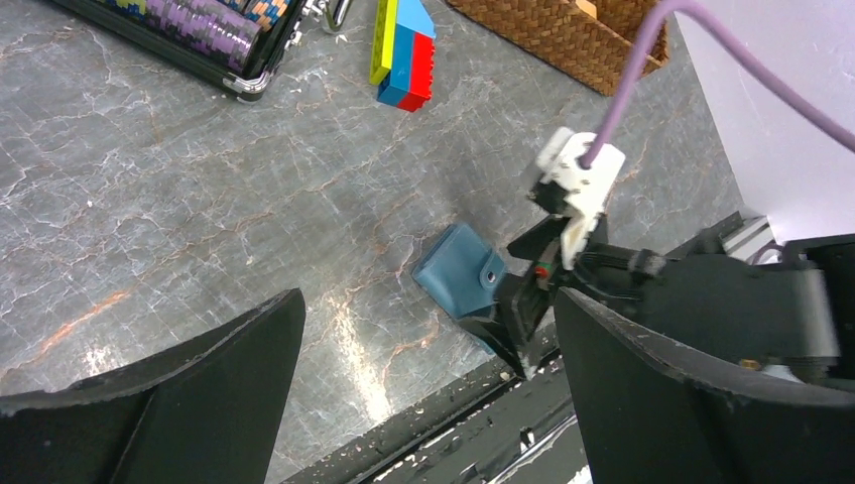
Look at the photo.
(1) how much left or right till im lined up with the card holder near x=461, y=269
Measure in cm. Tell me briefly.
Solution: Looks like 2.7cm right.
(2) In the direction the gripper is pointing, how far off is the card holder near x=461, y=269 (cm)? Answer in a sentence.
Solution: I'd say 15.3cm.
